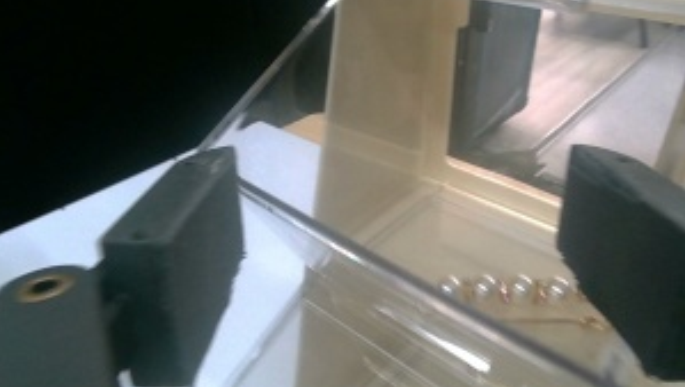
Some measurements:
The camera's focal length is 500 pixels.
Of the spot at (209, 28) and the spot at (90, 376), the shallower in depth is the spot at (90, 376).
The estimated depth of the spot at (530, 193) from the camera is 252 mm.
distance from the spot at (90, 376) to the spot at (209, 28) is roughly 1113 mm
